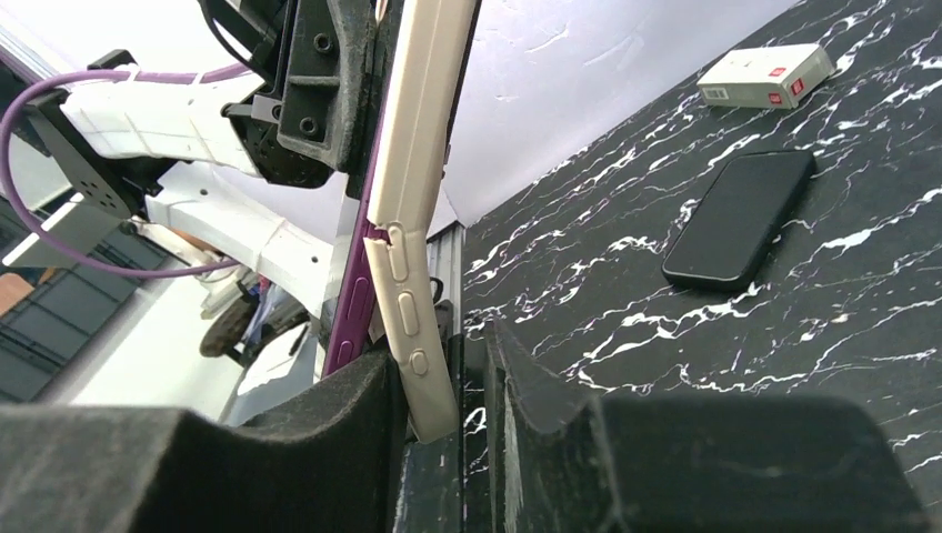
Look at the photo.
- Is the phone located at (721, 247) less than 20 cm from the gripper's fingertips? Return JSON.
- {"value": false}
